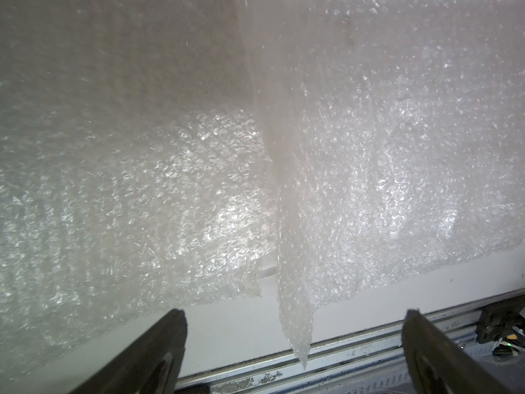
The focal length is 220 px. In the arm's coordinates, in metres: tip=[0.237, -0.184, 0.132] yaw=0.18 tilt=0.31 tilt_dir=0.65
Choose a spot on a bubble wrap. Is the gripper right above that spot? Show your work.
Bubble wrap: pixel (421, 103)
Going straight down, the gripper lands at: (259, 212)
Gap right in the picture ≈ 0.156 m
Gap up in the picture ≈ 0.087 m
Picture right, in the arm's axes = (cos(yaw), sin(yaw)) = (cos(0.18), sin(0.18)) = (0.984, 0.179)
Picture up, in the arm's axes = (-sin(yaw), cos(yaw)) = (-0.179, 0.984)
Move = gap right · picture right + gap up · picture up = 0.156 · (0.984, 0.179) + 0.087 · (-0.179, 0.984) = (0.138, 0.114) m
Goal = tip + move = (0.237, -0.184) + (0.138, 0.114) = (0.375, -0.070) m
Distance to move = √(0.138² + 0.114²) = 0.179 m
Lined up (within 0.02 m)? 0.179 ≥ 0.02, so no
